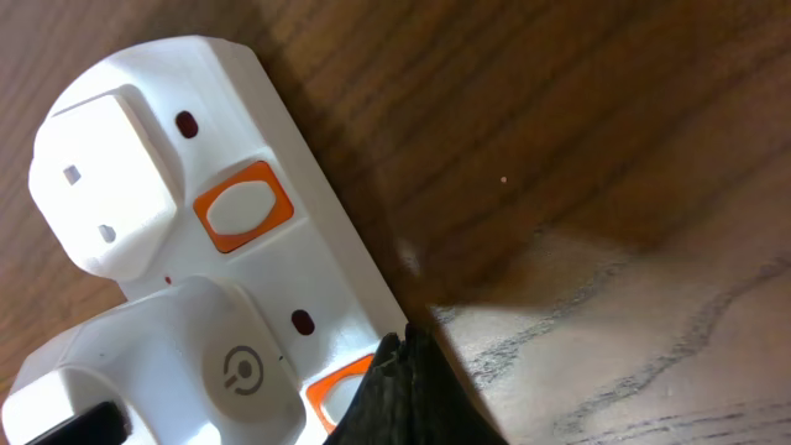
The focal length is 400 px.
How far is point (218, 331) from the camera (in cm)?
7.7
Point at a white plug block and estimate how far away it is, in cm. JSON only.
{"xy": [103, 197], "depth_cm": 10.1}
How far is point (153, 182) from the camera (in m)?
0.094
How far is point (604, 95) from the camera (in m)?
0.084
